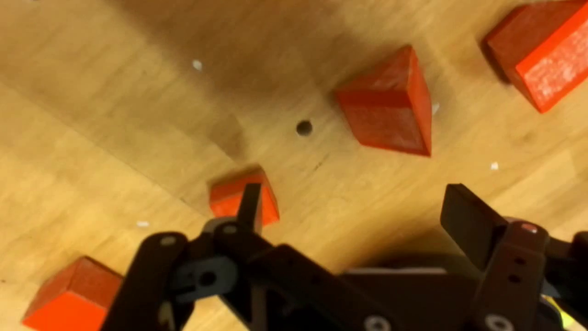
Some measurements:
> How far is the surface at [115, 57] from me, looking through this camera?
14.8 cm.
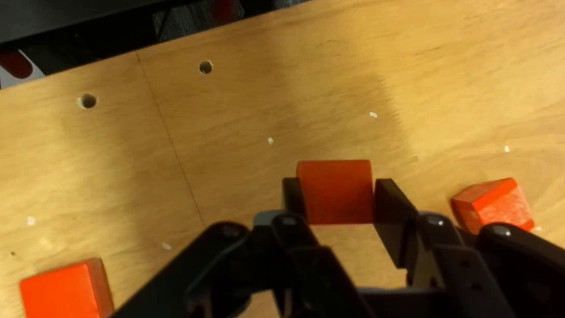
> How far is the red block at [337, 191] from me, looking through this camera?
16.9 cm.
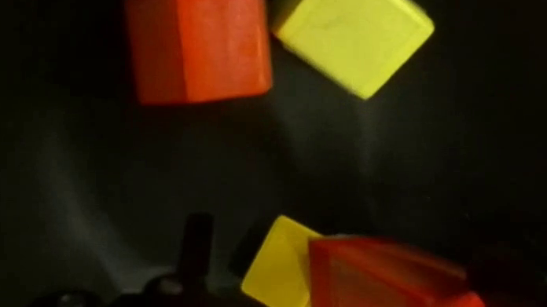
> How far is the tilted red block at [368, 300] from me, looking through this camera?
16.5 cm.
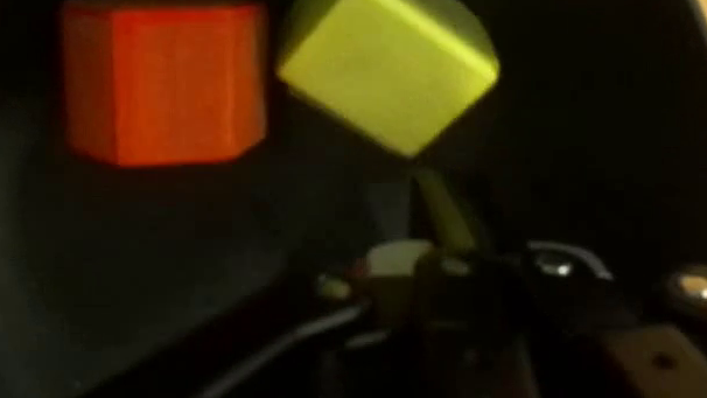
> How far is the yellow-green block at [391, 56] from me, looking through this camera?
15.6 cm.
